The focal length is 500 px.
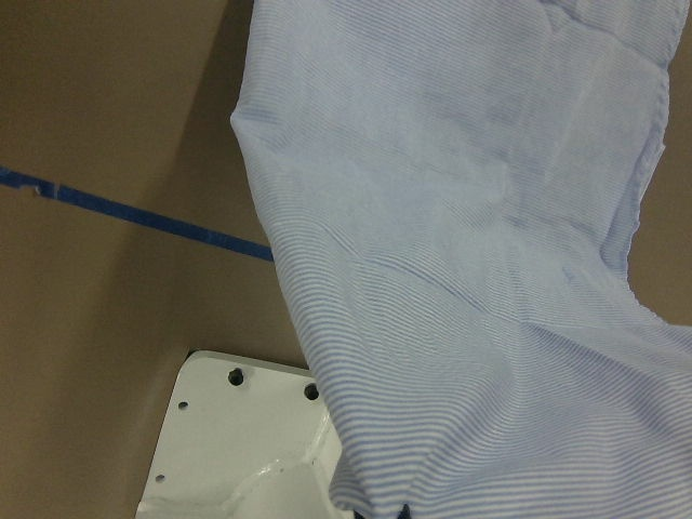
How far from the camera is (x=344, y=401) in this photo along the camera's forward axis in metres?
0.16

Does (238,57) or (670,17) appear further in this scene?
(670,17)

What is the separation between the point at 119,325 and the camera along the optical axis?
1.138ft

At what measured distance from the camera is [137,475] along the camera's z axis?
1.232ft

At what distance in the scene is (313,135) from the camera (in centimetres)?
32.7

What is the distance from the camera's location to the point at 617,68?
1.343 ft

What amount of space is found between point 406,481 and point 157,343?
0.26 metres

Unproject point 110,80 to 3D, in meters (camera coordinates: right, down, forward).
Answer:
(-0.146, -0.113, 0.311)

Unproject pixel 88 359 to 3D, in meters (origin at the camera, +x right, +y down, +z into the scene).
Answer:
(-0.178, 0.067, 0.347)

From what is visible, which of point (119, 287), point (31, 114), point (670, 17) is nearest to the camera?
point (31, 114)

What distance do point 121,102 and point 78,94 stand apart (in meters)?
0.02

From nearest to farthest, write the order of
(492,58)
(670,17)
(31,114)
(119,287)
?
1. (31,114)
2. (119,287)
3. (492,58)
4. (670,17)

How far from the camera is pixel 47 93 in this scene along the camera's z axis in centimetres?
30.2

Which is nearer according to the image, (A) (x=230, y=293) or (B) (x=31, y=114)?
(B) (x=31, y=114)

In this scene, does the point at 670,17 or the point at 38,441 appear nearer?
the point at 38,441

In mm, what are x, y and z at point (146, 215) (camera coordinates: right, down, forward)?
(-133, -31, 334)

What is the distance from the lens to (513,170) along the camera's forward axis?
0.40 metres

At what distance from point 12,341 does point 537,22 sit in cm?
43.6

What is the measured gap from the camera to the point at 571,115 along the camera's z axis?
40.8cm

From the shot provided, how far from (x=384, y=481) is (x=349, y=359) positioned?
0.127 feet

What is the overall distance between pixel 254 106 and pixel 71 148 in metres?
0.12

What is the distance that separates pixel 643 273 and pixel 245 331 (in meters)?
0.37

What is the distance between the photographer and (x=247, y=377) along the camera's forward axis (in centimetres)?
37.6
